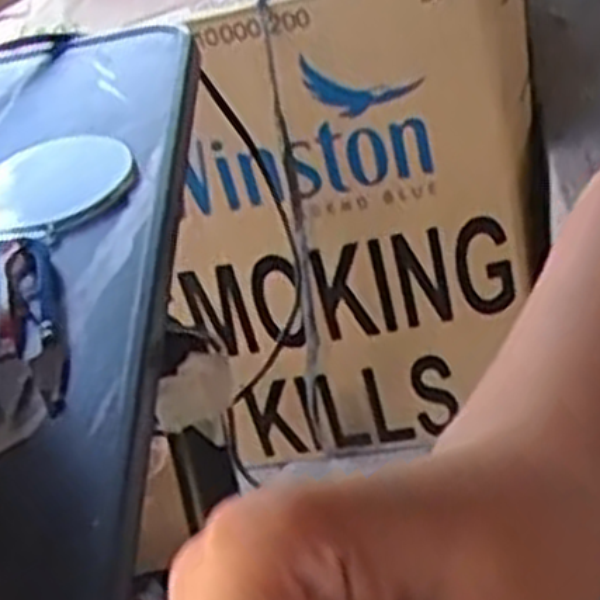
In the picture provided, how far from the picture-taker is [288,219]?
1.170m

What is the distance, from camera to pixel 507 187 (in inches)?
46.04

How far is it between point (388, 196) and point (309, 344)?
0.660 feet

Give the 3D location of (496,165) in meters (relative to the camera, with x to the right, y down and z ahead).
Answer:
(0.205, -0.140, 1.150)

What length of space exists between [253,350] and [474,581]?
42.71 inches

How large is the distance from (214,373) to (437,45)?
71.0 centimetres

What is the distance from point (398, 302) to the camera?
1.228m

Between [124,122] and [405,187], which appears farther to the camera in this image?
[405,187]

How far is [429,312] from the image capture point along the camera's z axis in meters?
1.233

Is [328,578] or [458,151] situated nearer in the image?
[328,578]

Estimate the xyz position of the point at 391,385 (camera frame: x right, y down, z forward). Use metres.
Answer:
(0.108, 0.101, 1.293)

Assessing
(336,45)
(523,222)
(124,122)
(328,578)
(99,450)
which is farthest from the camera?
(523,222)

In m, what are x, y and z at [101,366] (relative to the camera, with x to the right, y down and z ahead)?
(-0.070, 0.024, 0.398)

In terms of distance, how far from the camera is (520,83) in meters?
1.139

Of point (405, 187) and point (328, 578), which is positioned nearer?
point (328, 578)

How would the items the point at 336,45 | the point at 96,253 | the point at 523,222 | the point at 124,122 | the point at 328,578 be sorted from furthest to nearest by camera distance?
the point at 523,222 → the point at 336,45 → the point at 124,122 → the point at 96,253 → the point at 328,578

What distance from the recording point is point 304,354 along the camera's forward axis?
4.084 feet

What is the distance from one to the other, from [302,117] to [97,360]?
0.737 m

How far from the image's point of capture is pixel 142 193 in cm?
48.8

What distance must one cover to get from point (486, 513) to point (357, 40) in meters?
0.921

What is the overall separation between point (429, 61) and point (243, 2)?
0.602 feet

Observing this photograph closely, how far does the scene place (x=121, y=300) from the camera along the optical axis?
17.01 inches

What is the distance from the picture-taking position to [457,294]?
1.214 metres
